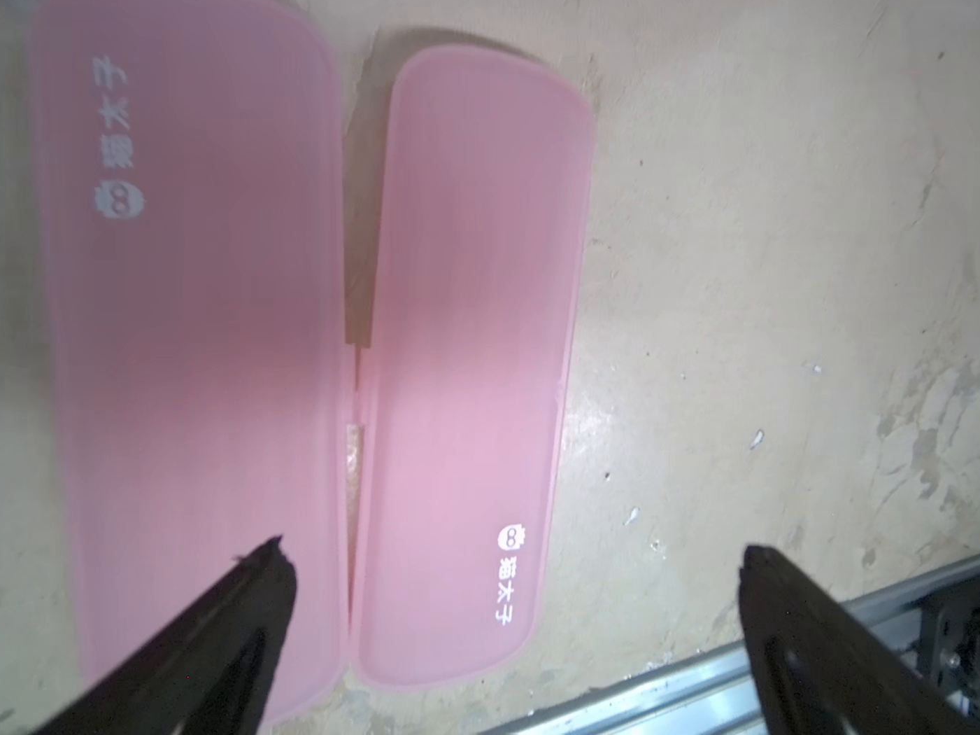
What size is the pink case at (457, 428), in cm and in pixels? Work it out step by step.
Physical size ≈ 21.5 cm
Opposite edges: (428, 686), (501, 53)
Size in the image = sqrt((501 - 428)^2 + (686 - 53)^2) = 637 px
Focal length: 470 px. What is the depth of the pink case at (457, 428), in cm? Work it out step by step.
Distance from the camera = focal length * physical size / size in the image = 470 * 21.5 / 637 = 15.9 cm
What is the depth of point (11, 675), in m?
0.143
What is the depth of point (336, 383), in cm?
15.1
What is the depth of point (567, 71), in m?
0.183
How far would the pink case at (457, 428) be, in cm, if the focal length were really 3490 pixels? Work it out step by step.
Distance from the camera = focal length * physical size / size in the image = 3490 * 21.5 / 637 = 117.8 cm
